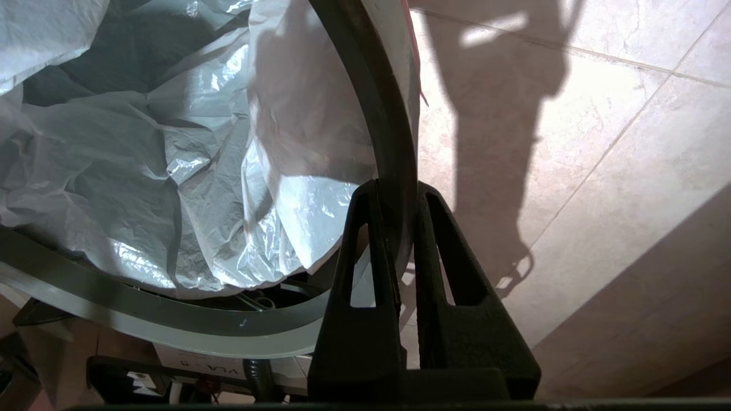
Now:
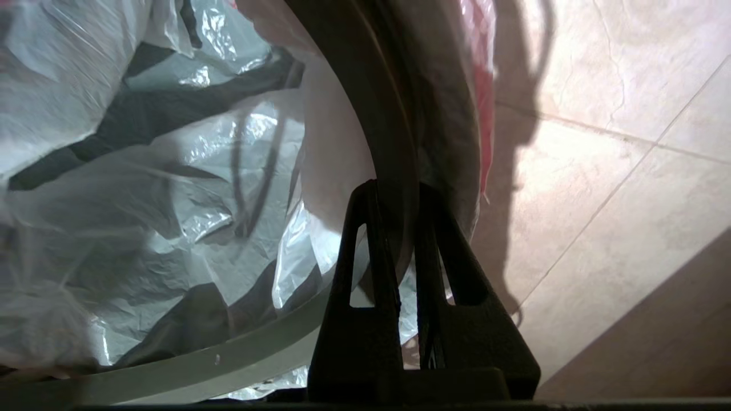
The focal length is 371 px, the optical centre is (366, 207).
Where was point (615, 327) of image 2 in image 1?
[627, 273]
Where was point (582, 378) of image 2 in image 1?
[592, 324]
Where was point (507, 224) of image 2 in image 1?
[515, 161]
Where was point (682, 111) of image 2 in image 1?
[704, 33]
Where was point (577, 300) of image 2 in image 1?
[588, 243]
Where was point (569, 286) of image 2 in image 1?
[579, 228]
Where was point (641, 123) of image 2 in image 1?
[656, 49]
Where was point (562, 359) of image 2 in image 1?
[572, 305]
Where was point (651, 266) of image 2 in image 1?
[666, 207]
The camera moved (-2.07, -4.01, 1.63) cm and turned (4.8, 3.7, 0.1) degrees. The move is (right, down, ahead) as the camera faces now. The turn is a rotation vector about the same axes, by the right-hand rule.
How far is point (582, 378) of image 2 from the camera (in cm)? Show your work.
In image 1: (592, 324)
Lens distortion: small
With the camera's turn undone = (592, 324) rotated by (-4.8, -3.7, -0.1) degrees = (567, 354)
Disparity in y = 354 − 378 = -24 px
Pixels from centre = 354 − 207 = 147 px
Depth = (focal length × move down − pixels from centre × move ahead) / disparity = (371 × (-4.01) − 147 × 1.63) / (-24) = (-1487.71 − 239.61) / (-24) = -1727.32 / (-24) = 72.0 cm
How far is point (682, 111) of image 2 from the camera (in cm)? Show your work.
In image 1: (704, 33)
Lens distortion: small
With the camera's turn undone = (704, 33) rotated by (-4.8, -3.7, -0.1) degrees = (652, 77)
Disparity in y = 77 − 111 = -34 px
Pixels from centre = 77 − 207 = -130 px
Depth = (focal length × move down − pixels from centre × move ahead) / disparity = (371 × (-4.01) − (-130) × 1.63) / (-34) = (-1487.71 − (-211.9)) / (-34) = -1275.81 / (-34) = 37.5 cm
